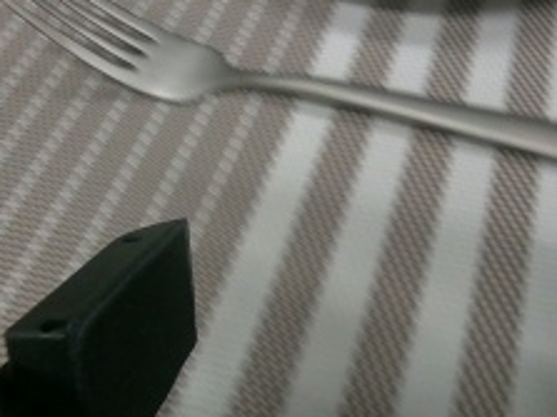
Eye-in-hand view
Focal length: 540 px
(1) How far is the plain silver fork at (350,91) from me, looking through this camera? Tell me briefly.
Solution: Estimated at 149 millimetres.
(2) Please report the distance between the lens and the point at (368,156). Tell me briefly.
Solution: The point at (368,156) sits about 143 millimetres away.
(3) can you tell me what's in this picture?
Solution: a fork lies on a striped woven surface, with a black gripper part in the lower left corner and part of a dark object at the top edge.
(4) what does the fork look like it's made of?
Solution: it looks like it's made of metal, probably stainless steel.
(5) How far would I have to move to get from the point at (498,46) to the point at (368,156) in a straight line? Tell me briefly.
Solution: The distance is about 55 millimetres.
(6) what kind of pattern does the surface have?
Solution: grey-brown and white stripes
(7) Measure the plain silver fork at (350,91) to the point at (463,280), straight line. Tell me briefly.
Solution: 61 millimetres
